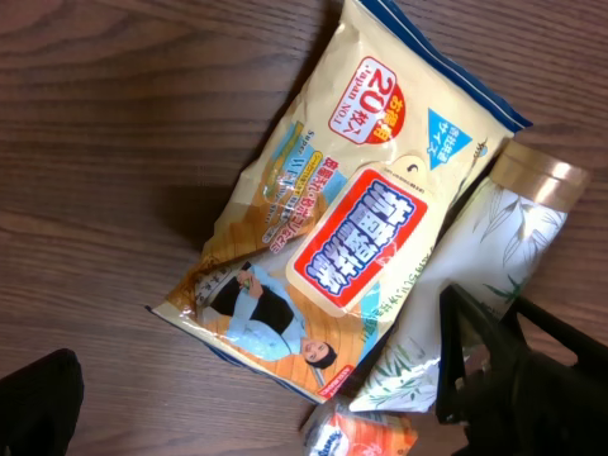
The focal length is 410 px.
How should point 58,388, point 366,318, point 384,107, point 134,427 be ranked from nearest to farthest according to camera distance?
point 58,388 → point 384,107 → point 366,318 → point 134,427

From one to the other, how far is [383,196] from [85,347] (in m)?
0.223

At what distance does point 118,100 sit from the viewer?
22.5cm

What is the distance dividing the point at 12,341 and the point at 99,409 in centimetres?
7.8

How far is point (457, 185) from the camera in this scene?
0.230m

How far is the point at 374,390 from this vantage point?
0.280 metres

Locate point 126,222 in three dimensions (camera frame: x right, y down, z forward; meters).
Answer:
(-0.109, -0.004, 0.249)

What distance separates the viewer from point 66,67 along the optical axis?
0.215 m

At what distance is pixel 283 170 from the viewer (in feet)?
0.741

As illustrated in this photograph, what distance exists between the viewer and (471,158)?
0.229 metres

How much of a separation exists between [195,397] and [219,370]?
3.0 centimetres

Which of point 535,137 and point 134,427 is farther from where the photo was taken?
point 134,427

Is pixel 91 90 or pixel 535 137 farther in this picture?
pixel 535 137

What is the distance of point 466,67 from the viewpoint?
0.794 ft

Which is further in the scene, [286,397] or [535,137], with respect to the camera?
[286,397]

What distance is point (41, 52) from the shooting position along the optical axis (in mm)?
211

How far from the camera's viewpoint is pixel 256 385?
12.00 inches

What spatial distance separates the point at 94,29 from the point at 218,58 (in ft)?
0.214

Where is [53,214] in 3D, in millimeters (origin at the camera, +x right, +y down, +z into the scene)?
(-150, -8, 242)

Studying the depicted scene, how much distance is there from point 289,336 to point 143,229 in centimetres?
11.1

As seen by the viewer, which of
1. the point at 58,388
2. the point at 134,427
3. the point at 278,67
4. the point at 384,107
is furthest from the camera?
the point at 134,427

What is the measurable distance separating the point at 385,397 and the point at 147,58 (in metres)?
0.257

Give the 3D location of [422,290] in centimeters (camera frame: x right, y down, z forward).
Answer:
(7.5, 4.0, 26.3)
